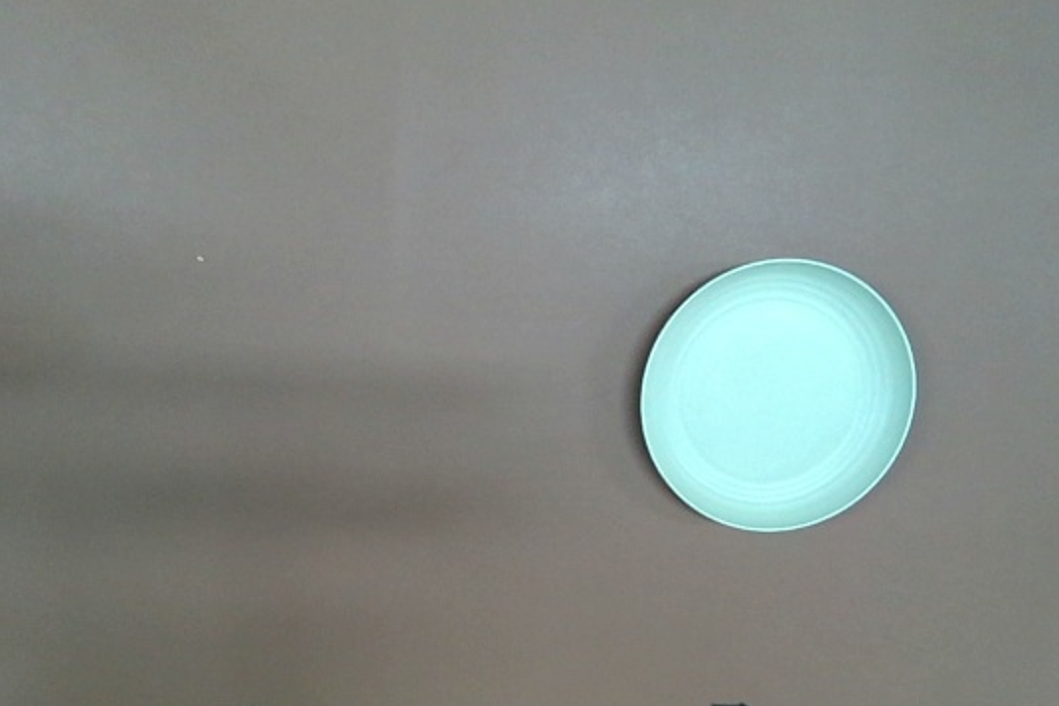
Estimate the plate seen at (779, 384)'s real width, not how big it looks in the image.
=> around 22.5 cm
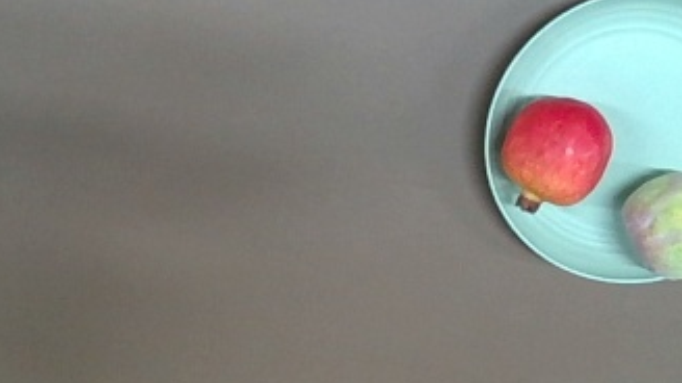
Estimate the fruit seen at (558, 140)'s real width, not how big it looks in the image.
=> around 7.2 cm
